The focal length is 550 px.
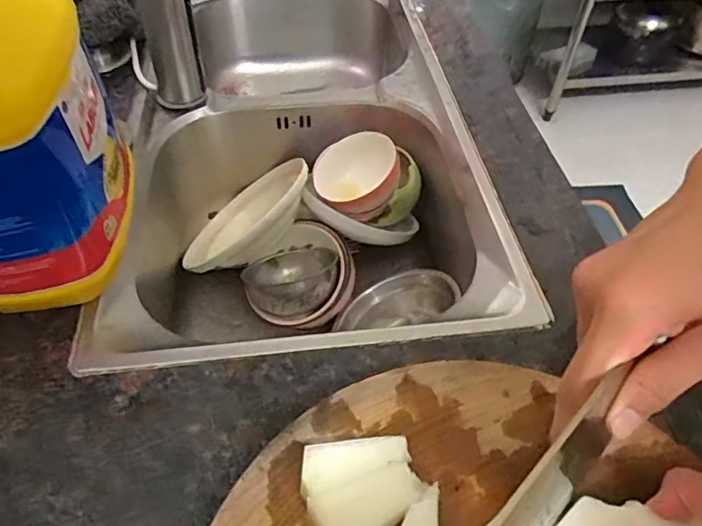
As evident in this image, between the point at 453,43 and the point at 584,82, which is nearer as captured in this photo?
the point at 453,43

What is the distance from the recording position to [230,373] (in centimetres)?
42.9

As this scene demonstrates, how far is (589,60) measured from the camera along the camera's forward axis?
2019 millimetres

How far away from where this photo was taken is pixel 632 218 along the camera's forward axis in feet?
5.533

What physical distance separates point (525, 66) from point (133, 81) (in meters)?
1.710

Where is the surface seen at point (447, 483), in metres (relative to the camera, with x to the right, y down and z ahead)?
(0.058, 0.133, 0.341)

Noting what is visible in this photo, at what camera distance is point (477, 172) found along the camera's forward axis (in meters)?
0.582

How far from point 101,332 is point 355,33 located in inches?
27.95

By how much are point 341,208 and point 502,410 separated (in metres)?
0.357

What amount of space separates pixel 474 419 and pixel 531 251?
20.6 cm

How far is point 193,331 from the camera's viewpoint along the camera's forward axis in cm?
66.4

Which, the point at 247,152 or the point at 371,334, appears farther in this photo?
the point at 247,152

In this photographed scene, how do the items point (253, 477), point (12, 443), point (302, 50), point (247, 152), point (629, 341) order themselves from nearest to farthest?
1. point (629, 341)
2. point (253, 477)
3. point (12, 443)
4. point (247, 152)
5. point (302, 50)

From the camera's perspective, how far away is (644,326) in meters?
0.251

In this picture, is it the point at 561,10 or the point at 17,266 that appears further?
the point at 561,10

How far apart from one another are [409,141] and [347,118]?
88 mm

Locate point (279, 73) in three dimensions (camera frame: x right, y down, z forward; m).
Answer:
(-0.136, -0.360, 1.022)

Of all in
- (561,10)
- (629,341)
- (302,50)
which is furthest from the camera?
(561,10)

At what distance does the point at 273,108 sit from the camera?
0.703 metres

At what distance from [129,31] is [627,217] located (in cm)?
150.7

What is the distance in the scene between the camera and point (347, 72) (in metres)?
0.998

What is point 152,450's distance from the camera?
0.390 meters

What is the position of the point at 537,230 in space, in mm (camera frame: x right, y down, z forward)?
(180, -32, 531)
